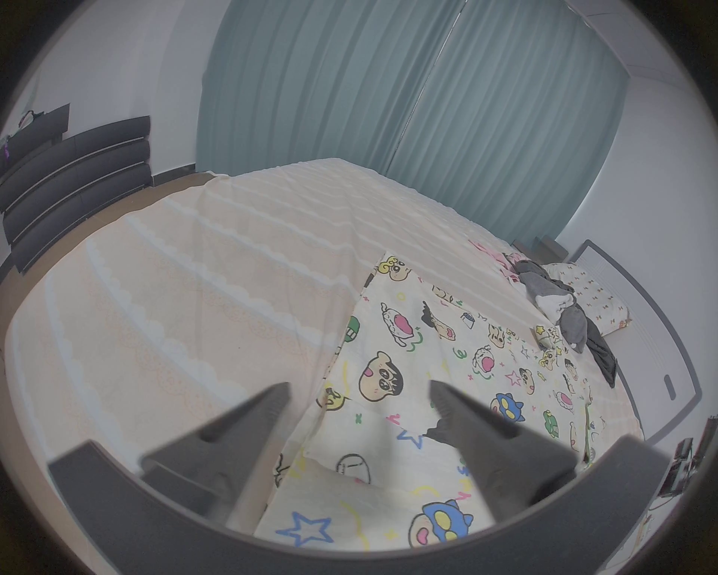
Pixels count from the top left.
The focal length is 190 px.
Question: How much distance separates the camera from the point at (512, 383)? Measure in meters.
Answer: 0.201

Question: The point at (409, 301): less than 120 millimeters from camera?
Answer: nope

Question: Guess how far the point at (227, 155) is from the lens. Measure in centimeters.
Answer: 124.7

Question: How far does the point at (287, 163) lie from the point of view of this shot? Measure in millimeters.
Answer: 1275

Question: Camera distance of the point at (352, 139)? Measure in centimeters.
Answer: 113.1

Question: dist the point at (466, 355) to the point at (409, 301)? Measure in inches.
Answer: 4.0

